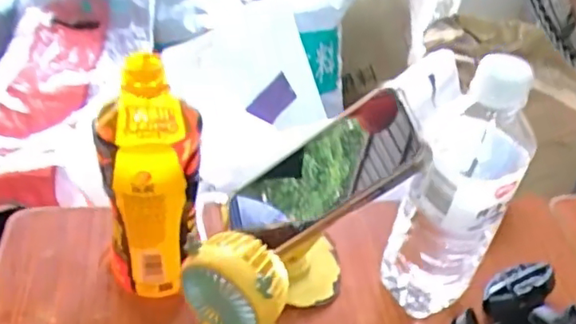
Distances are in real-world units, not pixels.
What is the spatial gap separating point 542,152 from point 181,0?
2.340ft

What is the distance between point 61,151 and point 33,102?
5.12 inches

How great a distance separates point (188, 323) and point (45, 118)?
0.58m

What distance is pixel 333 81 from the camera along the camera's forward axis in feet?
3.58

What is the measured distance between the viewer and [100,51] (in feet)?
3.32

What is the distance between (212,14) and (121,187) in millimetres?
737

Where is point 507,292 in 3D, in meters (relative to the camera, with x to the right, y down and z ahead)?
(0.172, 0.102, 0.453)

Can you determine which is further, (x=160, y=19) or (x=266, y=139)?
(x=160, y=19)

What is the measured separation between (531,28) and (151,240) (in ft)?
3.66

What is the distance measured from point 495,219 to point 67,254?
13.45 inches

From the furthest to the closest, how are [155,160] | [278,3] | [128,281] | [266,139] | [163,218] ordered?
1. [278,3]
2. [266,139]
3. [128,281]
4. [163,218]
5. [155,160]

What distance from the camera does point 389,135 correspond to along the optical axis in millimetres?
417

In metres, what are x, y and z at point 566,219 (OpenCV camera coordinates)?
(0.274, 0.057, 0.568)

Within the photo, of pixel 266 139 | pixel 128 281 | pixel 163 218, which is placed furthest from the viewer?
pixel 266 139

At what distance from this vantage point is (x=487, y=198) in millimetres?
374

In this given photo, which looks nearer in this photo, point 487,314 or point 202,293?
point 202,293

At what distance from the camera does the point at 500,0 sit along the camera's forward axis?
1.30m

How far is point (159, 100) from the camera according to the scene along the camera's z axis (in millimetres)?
398

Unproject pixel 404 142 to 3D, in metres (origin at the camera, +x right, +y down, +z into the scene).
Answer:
(0.086, -0.014, 0.424)

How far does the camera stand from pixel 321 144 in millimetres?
427

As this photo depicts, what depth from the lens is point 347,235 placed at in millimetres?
539

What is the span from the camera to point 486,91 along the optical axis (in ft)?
1.14

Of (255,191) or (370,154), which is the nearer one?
(370,154)
